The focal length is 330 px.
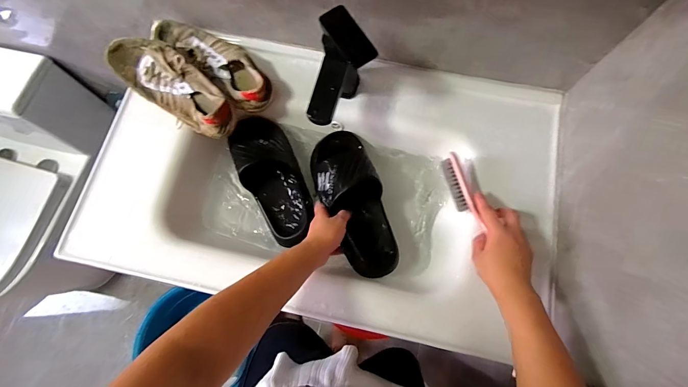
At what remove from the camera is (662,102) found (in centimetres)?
39.5

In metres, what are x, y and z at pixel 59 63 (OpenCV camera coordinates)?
(-0.788, -0.362, 0.921)

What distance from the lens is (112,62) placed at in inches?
23.64

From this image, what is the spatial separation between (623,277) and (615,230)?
0.207ft

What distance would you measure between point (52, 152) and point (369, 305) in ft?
4.484

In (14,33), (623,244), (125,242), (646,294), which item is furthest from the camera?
(14,33)

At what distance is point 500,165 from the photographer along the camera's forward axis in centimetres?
59.5

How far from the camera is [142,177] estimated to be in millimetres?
586

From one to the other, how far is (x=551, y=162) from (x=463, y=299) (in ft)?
0.936

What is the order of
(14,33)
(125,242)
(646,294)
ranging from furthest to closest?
(14,33), (125,242), (646,294)

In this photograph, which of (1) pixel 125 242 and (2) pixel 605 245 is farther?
(1) pixel 125 242

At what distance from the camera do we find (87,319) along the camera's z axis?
4.505 feet

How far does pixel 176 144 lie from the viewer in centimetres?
59.7

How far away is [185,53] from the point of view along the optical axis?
2.101ft

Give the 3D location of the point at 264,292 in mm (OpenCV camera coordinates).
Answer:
(-96, 120, 403)

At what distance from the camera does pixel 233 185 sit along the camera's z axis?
26.67 inches

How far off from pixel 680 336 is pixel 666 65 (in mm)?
309

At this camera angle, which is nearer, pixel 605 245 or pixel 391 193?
pixel 605 245

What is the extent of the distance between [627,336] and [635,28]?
0.406 metres

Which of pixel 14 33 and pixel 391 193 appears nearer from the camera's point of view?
pixel 391 193

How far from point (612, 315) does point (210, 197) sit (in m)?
0.654

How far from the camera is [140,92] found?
2.027 ft

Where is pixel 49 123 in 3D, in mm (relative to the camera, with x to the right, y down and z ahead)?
(-850, -201, 959)
